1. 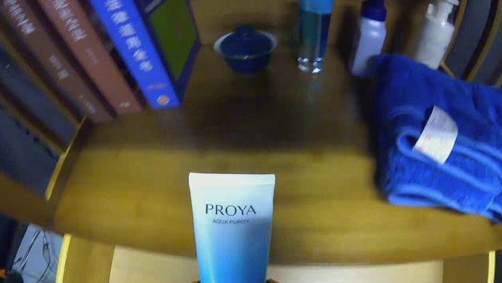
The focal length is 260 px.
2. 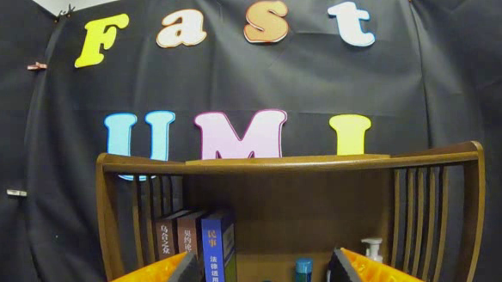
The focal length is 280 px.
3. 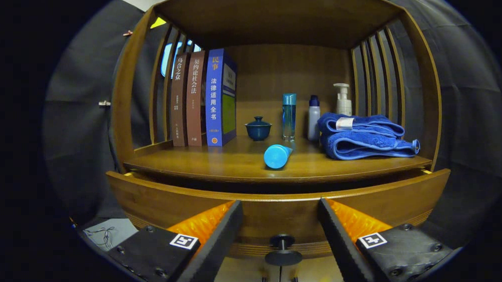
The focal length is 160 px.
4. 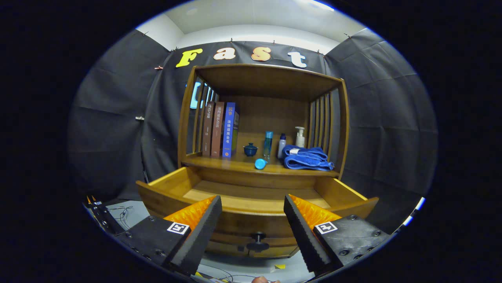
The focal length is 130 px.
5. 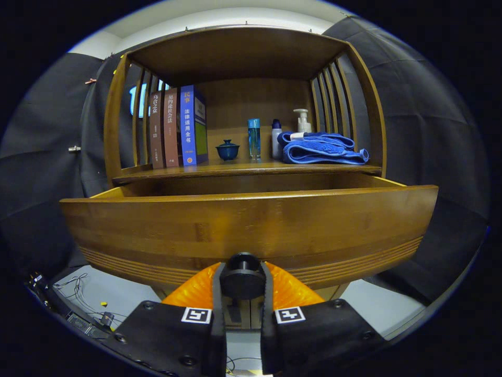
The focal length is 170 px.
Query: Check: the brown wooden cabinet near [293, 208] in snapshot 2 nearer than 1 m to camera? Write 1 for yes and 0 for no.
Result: 1
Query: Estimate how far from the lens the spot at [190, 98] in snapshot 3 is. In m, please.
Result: 0.362
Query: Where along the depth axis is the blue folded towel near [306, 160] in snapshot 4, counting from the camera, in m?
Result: 0.404
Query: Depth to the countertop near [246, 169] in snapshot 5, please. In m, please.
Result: 0.266
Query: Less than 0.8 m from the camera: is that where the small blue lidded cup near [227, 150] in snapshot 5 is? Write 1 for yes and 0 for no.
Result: 1
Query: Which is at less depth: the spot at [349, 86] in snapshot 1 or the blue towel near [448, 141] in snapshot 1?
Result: blue towel near [448, 141] in snapshot 1
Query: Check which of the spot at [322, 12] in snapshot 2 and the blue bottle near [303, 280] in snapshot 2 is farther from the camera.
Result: spot at [322, 12] in snapshot 2
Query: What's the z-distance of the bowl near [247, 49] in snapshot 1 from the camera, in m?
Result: 0.298
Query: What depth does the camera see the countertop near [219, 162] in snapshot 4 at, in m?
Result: 0.443
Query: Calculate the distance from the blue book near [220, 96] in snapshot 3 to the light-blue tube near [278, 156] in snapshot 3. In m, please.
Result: 0.229
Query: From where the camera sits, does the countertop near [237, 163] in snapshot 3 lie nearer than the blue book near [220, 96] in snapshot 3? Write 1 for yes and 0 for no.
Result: 1
